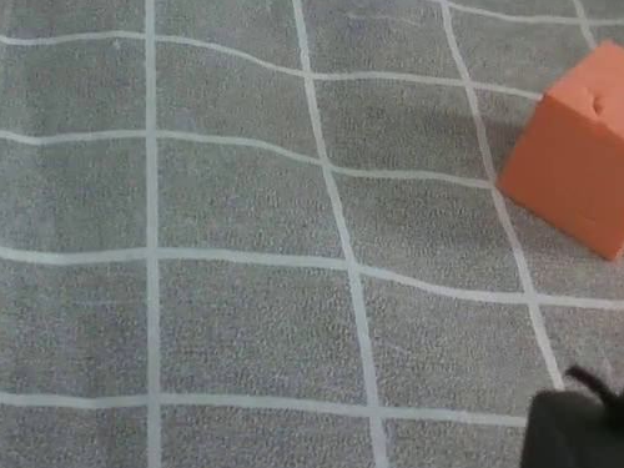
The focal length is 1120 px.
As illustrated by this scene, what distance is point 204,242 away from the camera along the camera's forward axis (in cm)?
27.5

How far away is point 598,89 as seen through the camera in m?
0.300

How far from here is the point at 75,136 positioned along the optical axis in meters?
0.290

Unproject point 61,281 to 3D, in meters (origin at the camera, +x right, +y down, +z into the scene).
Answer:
(-0.058, 0.011, 0.259)

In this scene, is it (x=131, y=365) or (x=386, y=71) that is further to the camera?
(x=386, y=71)

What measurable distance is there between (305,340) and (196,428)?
3.7 centimetres

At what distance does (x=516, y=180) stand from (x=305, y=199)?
5.9cm

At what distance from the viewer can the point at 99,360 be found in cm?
24.7

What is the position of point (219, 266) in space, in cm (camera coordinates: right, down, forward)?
(-2.2, 0.8, 27.1)

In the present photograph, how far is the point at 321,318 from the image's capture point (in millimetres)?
270

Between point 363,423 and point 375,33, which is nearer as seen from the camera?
point 363,423

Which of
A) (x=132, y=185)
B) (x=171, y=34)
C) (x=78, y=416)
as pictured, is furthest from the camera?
(x=171, y=34)

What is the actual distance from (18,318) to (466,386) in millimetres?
104

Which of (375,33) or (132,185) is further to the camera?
(375,33)

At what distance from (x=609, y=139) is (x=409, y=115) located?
5.9 centimetres

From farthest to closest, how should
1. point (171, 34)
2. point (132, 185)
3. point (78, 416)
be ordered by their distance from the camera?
1. point (171, 34)
2. point (132, 185)
3. point (78, 416)

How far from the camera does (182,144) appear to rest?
0.971 ft

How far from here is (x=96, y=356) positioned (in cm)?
24.8

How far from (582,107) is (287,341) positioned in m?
0.097

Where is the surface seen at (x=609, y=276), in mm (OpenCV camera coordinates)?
(76, 11, 305)

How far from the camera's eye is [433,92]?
33.7 centimetres

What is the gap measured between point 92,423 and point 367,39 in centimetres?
16.2

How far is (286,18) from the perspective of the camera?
34.4cm
